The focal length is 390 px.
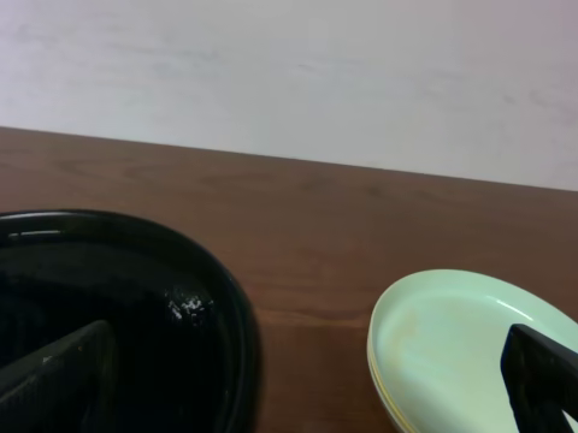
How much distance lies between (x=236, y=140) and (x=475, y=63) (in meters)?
0.361

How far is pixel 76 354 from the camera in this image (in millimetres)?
82

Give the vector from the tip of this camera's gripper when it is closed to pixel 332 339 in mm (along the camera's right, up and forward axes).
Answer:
(32, -65, 219)

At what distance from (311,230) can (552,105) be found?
0.414 m

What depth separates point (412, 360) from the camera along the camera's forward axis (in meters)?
0.294

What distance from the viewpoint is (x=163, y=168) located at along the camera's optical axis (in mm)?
545

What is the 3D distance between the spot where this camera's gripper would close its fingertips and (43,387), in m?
0.053

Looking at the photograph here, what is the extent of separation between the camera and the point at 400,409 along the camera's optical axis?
238 millimetres

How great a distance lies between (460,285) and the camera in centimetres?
34.0

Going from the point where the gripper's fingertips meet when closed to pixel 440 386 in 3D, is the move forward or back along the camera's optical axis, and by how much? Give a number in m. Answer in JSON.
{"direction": "forward", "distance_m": 0.183}

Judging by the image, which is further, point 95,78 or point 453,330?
point 95,78

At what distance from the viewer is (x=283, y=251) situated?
0.409 meters

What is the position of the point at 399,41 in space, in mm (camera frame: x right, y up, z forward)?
(150, 238, 522)

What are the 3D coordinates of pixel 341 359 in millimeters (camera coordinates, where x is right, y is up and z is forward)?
(41, -109, 298)

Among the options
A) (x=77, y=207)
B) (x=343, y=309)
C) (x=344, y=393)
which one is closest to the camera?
(x=344, y=393)

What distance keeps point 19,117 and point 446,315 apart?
0.658 meters

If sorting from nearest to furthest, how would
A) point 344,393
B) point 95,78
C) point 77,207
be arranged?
point 344,393
point 77,207
point 95,78

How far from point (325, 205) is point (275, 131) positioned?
0.534 ft

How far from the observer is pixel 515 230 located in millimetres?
489

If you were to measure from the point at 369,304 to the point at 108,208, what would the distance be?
1.005ft

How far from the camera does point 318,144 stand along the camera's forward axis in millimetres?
603

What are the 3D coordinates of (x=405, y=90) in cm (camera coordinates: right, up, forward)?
(16.8, 18.1, 55.4)

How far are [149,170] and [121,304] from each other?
263mm

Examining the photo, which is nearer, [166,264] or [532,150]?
[166,264]

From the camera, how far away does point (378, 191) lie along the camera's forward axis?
0.548 meters

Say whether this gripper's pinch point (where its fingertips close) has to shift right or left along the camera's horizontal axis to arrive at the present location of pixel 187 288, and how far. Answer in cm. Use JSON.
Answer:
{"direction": "left", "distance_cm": 9.1}

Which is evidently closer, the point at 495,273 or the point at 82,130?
the point at 495,273
